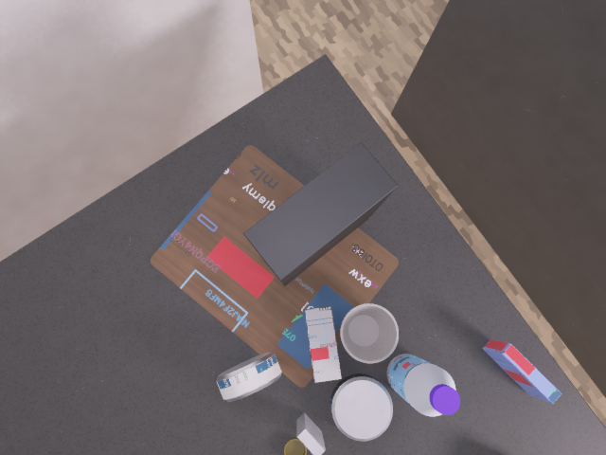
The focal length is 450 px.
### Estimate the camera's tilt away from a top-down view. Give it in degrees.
9 deg

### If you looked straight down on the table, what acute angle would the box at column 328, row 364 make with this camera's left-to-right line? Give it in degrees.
82 deg

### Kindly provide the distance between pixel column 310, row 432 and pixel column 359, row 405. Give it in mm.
86 mm

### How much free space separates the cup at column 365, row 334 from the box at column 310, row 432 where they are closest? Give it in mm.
105 mm

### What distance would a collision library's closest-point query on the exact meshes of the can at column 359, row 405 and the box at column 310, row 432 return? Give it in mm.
24 mm

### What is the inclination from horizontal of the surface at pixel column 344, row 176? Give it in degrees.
0 deg

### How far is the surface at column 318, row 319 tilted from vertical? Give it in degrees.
90 deg

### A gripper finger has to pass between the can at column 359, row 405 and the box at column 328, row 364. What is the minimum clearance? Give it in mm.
8 mm

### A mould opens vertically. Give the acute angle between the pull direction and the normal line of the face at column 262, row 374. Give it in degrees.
31 deg

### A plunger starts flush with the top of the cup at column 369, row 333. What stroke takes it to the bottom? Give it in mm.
53 mm

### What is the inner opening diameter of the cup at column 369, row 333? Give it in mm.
73 mm

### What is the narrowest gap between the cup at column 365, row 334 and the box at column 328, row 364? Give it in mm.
8 mm

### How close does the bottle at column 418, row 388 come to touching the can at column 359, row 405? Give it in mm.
10 mm

